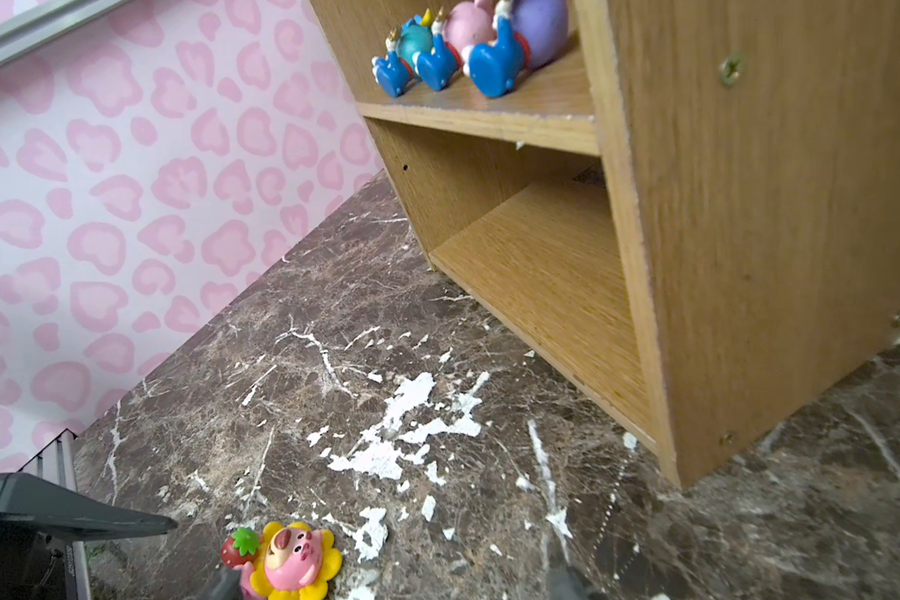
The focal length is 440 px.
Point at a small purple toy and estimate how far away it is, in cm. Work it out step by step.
Location: (530, 12)
Edges: (495, 6), (560, 49)
Apparent size = sqrt((560 - 495)^2 + (49 - 6)^2) = 78 px
Physical size: about 3.1 cm
Distance from the camera = focal length * physical size / apparent size = 440 * 3.1 / 78 = 17.5 cm
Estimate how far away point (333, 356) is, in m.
0.446
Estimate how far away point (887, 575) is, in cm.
16.0
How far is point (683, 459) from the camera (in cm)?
19.8
